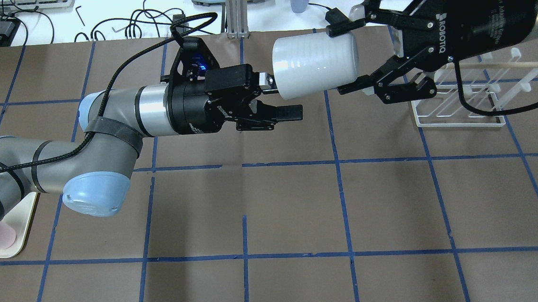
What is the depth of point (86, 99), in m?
0.495
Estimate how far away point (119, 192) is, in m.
0.441
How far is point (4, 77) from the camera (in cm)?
105.9
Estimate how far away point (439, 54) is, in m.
0.355
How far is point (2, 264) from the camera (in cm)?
80.5
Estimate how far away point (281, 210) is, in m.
0.830
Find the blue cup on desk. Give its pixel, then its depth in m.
(298, 6), 1.190 m
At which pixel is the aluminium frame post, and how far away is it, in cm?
(237, 13), 97.9 cm
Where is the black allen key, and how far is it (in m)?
(76, 9), 1.290 m
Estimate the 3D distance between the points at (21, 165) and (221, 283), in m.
0.489
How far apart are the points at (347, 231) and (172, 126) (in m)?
0.530
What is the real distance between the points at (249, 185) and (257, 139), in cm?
13.6
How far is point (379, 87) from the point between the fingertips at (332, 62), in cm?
6.0
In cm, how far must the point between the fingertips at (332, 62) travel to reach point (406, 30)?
7.8
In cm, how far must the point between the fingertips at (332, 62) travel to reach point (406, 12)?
8.5
